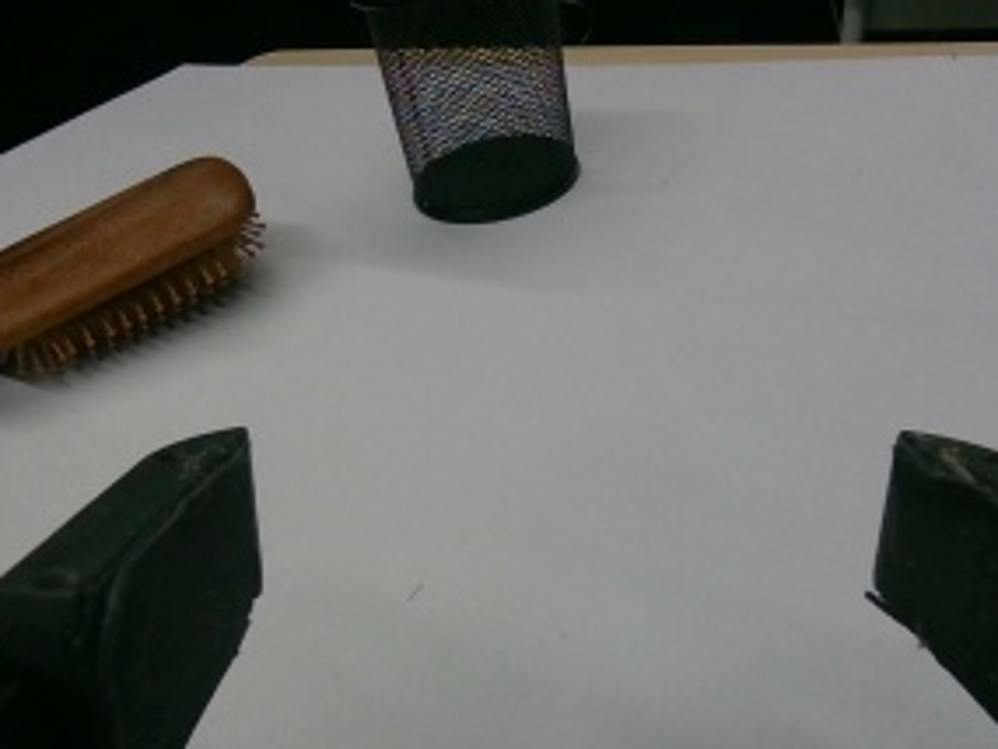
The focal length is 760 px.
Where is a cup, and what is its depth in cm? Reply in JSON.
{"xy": [467, 50], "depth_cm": 30.0}
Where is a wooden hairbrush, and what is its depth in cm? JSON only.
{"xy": [110, 271], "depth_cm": 29.5}
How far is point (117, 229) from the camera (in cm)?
30.4
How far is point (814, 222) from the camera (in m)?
0.30
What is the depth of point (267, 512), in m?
0.23
